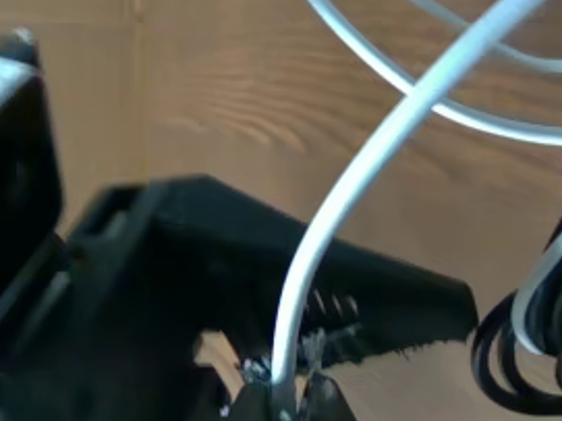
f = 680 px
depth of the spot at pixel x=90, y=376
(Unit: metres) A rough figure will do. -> 0.14 m.
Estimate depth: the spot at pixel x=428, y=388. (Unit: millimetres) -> 383 mm.
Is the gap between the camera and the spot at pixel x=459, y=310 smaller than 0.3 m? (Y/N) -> Y.
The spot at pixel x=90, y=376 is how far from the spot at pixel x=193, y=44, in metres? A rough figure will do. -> 0.62 m.
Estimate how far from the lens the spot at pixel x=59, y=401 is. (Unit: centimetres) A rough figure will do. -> 14 cm.
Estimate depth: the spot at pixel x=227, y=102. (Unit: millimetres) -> 648 mm.
